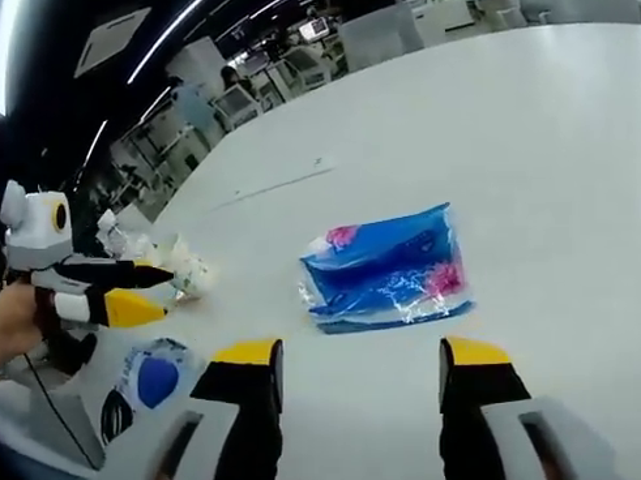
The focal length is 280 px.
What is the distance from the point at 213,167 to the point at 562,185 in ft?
2.98

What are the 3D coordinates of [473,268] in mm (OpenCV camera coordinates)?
(117, 24, 190)

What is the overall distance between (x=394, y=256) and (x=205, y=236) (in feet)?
1.30

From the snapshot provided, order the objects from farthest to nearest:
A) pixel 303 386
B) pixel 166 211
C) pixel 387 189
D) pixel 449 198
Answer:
pixel 166 211, pixel 387 189, pixel 449 198, pixel 303 386

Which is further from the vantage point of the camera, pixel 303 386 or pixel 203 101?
pixel 203 101

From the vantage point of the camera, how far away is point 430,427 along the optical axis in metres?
0.13

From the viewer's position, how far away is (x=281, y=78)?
3.53 metres

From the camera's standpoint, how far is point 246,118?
2.83 metres

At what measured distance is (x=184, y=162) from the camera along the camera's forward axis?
4.53 meters

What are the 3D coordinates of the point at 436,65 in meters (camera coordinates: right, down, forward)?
(0.267, -0.414, 0.517)

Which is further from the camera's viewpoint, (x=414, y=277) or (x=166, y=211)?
(x=166, y=211)

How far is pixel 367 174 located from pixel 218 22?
609.5 cm

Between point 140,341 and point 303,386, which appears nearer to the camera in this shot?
point 303,386

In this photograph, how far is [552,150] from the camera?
204mm

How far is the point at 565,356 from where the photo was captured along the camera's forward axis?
0.11 m

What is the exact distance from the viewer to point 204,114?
318.6cm

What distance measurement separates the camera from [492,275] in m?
0.18

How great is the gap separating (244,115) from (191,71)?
3.14 meters

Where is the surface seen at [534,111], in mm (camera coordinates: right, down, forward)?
(281, -168, 253)

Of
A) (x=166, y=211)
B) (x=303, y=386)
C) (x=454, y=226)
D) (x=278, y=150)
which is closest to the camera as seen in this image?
(x=303, y=386)

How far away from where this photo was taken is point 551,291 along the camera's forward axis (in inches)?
5.48

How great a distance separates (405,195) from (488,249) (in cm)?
11.9

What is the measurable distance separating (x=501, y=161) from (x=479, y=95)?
18.9 cm
